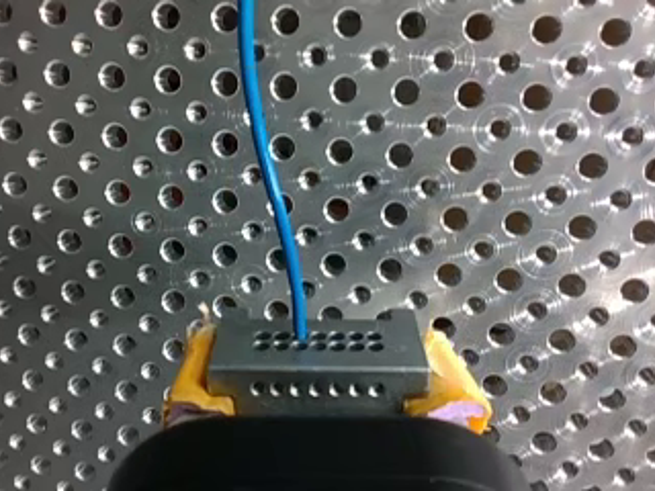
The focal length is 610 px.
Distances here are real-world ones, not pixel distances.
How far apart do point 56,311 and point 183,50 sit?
4.58 inches

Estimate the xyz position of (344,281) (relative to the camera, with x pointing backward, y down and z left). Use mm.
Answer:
(-221, 13, -6)

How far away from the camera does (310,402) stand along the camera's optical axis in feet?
0.369

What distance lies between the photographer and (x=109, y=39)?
0.688ft

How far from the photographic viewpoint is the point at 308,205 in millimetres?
216

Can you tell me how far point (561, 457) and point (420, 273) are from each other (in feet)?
0.286

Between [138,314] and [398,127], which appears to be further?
[138,314]

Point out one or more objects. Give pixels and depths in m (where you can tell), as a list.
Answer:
- connector [318, 363]: 0.113 m
- blue cable [273, 185]
- table [27, 205]: 0.229 m

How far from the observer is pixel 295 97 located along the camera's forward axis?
0.678ft

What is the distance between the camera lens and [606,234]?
0.206 meters

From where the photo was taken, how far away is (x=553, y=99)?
19.8 cm

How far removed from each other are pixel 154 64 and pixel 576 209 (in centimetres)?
14.9

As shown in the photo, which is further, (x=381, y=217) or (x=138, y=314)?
(x=138, y=314)

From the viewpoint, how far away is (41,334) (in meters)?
0.243

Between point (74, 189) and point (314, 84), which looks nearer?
point (314, 84)

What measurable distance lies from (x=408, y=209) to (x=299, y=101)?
52mm

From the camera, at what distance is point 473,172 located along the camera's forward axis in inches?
8.12

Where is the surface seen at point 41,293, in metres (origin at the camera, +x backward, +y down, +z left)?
(-0.238, 0.019, 0.112)
